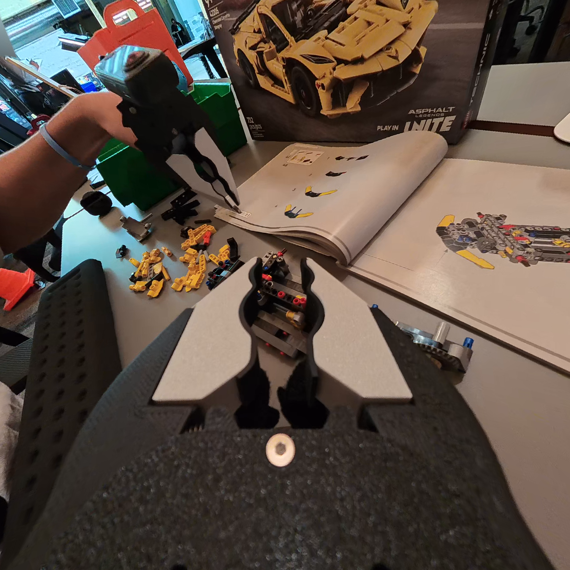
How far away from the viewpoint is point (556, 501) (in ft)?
0.378

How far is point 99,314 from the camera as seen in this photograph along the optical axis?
11.56 inches

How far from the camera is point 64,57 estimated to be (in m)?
3.509

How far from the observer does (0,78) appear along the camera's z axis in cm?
236.7

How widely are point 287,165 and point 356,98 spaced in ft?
0.427

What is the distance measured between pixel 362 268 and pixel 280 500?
206mm

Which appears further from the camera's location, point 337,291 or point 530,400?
point 530,400

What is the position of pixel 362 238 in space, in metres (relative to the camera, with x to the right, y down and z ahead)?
(0.074, -0.045, 0.228)

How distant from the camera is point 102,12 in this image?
4.230m

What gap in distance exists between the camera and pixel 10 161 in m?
0.294

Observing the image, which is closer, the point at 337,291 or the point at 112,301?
the point at 337,291

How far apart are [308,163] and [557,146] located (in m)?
0.281

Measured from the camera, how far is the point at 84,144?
308 millimetres

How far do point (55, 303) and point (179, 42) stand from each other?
5.958 meters

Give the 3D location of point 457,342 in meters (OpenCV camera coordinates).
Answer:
(0.121, 0.040, 0.168)

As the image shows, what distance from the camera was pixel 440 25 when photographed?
23.1 cm

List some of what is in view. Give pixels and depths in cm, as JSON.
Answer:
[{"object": "grey gear sub-assembly", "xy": [438, 345], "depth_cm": 15.5}, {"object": "green bin", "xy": [135, 175], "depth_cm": 43.0}, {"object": "booklet", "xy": [354, 185], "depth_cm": 25.5}]

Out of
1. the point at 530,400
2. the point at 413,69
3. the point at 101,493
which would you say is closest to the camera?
the point at 101,493
